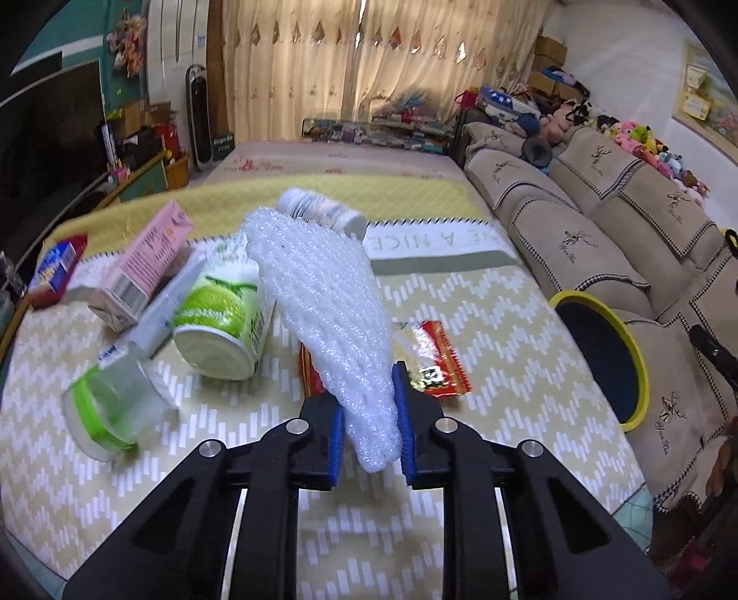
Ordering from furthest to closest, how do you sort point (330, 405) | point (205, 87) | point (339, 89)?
1. point (339, 89)
2. point (205, 87)
3. point (330, 405)

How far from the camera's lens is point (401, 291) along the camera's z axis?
0.24m

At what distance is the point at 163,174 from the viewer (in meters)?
1.46

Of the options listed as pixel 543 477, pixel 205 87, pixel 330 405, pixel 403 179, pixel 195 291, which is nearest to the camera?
pixel 543 477

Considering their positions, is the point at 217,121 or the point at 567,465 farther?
the point at 217,121

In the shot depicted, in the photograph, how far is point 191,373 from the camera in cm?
16.6

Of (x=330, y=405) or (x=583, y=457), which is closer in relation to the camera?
(x=330, y=405)

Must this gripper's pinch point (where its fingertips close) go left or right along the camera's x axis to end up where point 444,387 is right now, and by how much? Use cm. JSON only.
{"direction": "right", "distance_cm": 5.1}

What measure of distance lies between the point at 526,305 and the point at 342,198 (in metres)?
0.23

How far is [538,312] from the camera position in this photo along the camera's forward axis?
0.800 ft

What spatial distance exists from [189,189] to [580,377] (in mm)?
468

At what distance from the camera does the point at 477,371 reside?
0.20 m

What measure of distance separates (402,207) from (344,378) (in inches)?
10.09

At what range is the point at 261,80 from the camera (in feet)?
5.95

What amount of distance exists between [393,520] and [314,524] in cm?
4.4

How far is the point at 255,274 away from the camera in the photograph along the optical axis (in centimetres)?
16.6

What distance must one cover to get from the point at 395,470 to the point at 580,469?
5.99 inches

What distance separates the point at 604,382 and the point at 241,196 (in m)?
0.57

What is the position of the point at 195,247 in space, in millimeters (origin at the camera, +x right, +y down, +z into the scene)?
(-173, -58, 248)

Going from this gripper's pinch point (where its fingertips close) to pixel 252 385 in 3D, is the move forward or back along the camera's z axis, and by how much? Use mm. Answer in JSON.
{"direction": "forward", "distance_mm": 39}

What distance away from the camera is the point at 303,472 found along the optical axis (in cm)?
6.3

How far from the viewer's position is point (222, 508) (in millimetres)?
52

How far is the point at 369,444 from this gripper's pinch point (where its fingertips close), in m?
0.04

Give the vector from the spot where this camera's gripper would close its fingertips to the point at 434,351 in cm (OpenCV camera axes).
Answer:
(4.9, -0.1, 6.7)

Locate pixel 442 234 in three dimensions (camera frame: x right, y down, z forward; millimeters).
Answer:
(83, -76, 295)

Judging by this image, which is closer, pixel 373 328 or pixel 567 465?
pixel 373 328

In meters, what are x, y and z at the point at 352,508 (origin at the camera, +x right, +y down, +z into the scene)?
(-0.008, 0.113, 0.128)
